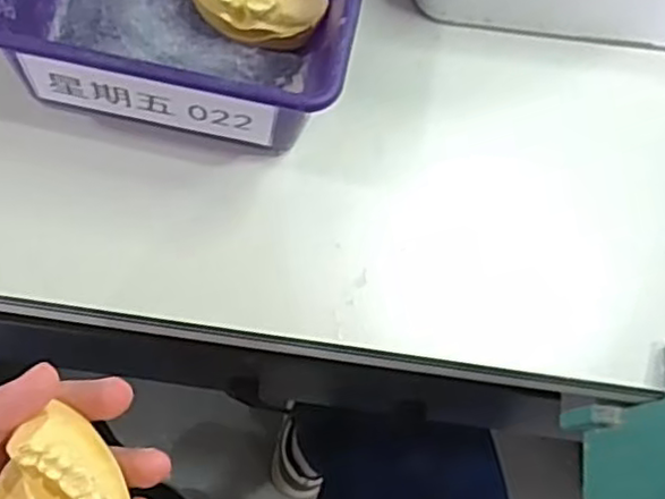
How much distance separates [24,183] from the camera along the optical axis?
33.9cm

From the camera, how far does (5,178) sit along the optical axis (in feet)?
1.111

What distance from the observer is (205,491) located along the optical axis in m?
1.111

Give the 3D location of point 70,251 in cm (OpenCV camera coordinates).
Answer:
(-12.2, 0.0, 33.2)

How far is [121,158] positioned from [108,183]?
1.4 cm

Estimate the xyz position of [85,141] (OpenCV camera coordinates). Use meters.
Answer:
(-0.119, -0.052, 0.347)

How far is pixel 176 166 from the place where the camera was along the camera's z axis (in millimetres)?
348

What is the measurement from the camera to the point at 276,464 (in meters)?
1.124

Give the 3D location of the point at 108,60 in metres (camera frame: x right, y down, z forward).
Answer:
(-0.091, -0.075, 0.294)

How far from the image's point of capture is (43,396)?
0.220 metres

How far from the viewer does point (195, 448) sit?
44.52 inches

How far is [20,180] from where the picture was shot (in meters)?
0.339

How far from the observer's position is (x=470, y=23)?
0.408 meters
